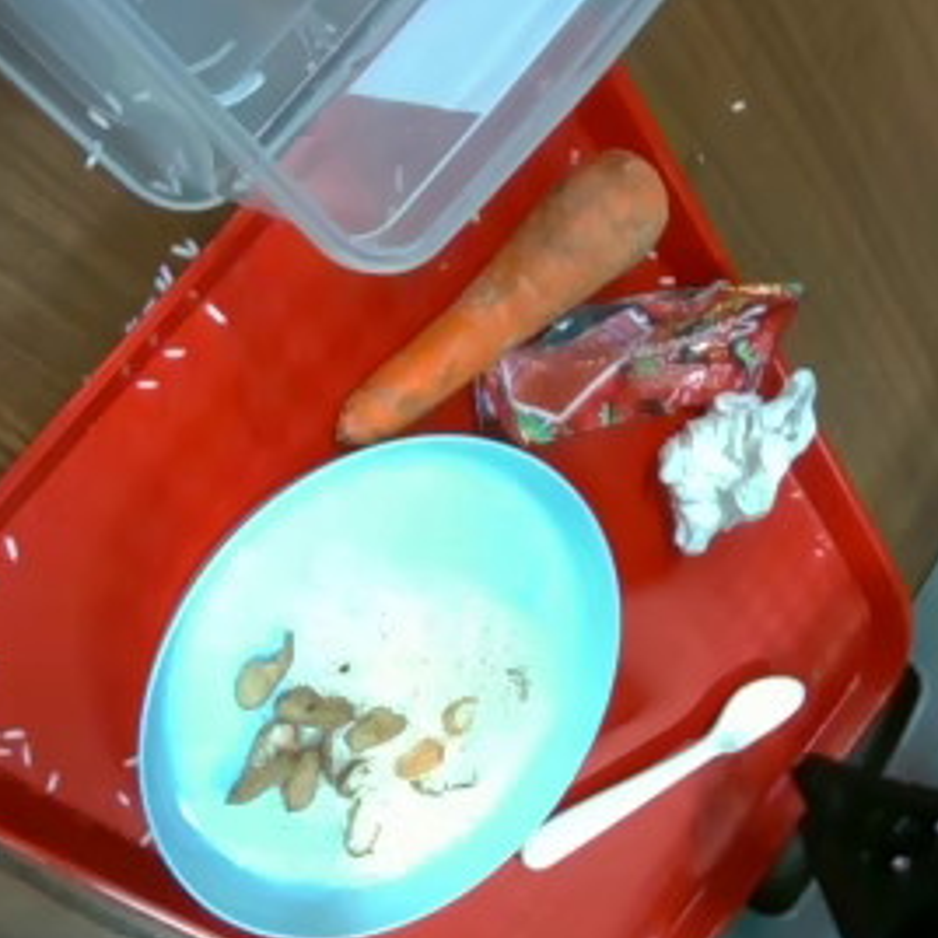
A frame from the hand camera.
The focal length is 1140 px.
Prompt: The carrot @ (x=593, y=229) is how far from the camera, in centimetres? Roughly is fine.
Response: roughly 35 centimetres

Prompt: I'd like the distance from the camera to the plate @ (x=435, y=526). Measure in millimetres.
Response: roughly 383 millimetres

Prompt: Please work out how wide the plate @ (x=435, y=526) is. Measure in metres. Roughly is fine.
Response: roughly 0.18 metres

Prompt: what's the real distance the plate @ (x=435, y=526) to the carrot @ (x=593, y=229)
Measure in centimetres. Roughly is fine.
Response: roughly 11 centimetres

